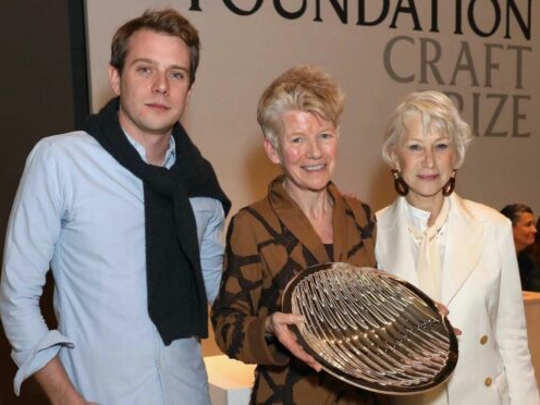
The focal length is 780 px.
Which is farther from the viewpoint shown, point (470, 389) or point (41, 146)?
point (470, 389)

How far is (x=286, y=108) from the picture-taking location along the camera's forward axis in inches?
69.4

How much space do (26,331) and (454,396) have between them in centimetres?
107

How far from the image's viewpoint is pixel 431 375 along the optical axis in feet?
5.06

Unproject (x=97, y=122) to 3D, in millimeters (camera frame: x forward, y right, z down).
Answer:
(1765, -394, -183)

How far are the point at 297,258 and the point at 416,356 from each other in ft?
1.08

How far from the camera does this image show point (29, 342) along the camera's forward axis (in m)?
1.59

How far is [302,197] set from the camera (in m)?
1.82

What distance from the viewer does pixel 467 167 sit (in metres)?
5.28

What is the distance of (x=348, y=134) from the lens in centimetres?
472

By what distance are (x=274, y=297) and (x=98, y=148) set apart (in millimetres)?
514

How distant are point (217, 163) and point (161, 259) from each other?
257 cm

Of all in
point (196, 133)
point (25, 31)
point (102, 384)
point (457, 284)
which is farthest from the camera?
point (196, 133)

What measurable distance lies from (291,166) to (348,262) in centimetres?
26

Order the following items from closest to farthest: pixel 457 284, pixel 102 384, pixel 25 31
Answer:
pixel 102 384 < pixel 457 284 < pixel 25 31

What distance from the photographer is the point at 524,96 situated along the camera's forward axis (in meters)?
5.57

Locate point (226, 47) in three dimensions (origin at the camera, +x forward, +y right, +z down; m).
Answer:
(4.25, -0.24, -0.85)

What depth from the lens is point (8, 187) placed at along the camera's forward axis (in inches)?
129

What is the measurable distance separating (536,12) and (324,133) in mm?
4370

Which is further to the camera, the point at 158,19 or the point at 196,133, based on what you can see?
the point at 196,133

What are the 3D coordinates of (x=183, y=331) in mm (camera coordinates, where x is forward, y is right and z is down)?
(1733, -194, 289)

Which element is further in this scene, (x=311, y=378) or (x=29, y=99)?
(x=29, y=99)

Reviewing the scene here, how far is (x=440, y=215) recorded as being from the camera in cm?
208
